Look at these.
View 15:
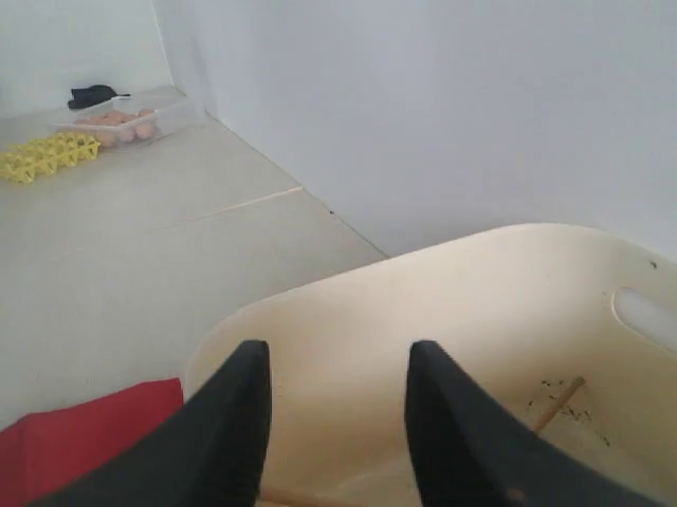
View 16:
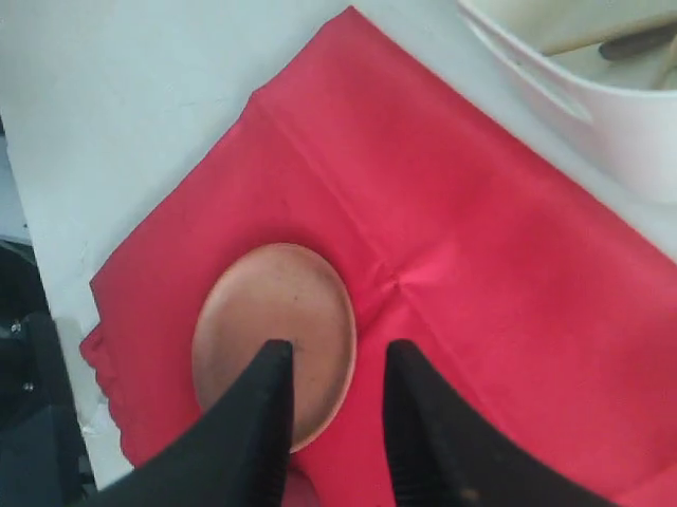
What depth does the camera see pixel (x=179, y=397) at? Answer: Estimated at 423 millimeters.
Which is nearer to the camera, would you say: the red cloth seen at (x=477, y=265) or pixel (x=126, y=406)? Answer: The nearer one is the red cloth seen at (x=477, y=265).
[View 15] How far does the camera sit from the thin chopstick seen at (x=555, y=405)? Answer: Depth: 353 millimeters.
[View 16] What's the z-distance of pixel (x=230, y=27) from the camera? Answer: The depth is 544 millimeters.
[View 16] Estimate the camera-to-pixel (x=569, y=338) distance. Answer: Around 282 millimeters.
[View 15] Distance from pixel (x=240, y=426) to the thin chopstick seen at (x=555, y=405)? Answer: 322 millimeters or so.
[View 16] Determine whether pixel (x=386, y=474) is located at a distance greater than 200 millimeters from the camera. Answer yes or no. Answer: Yes.
